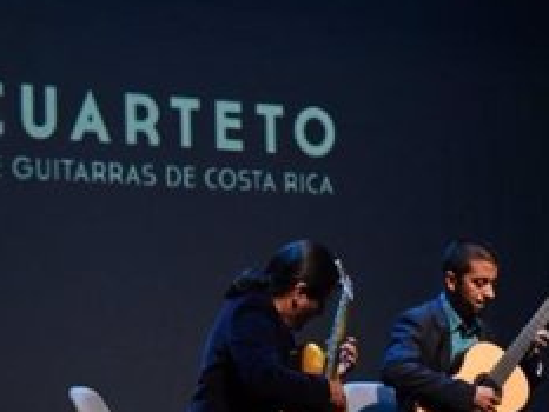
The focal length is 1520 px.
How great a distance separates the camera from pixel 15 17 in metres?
6.94

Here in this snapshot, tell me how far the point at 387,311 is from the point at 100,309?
1473 mm

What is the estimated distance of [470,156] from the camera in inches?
311

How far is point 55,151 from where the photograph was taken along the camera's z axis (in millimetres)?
6971

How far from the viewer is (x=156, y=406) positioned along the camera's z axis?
7.11 metres

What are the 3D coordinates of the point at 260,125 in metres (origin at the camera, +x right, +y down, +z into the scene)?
(-0.07, -0.39, 7.40)

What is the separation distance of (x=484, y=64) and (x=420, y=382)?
3.32 m

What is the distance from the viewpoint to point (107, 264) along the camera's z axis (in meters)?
7.04

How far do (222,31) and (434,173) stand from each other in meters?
1.33

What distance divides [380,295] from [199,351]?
976 mm

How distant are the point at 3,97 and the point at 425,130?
217 centimetres

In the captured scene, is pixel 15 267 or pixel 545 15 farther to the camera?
pixel 545 15

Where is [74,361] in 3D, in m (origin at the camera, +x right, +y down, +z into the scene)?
(-0.89, 0.70, 6.93)

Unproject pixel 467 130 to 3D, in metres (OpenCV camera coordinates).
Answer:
(1.01, -0.40, 7.91)

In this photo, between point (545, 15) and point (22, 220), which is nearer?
point (22, 220)

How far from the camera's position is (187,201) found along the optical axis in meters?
7.23

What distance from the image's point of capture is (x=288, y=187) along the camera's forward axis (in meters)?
7.43

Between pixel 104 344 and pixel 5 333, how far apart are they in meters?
0.46

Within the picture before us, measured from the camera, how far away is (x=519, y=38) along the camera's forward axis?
807 centimetres

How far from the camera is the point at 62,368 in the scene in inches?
272
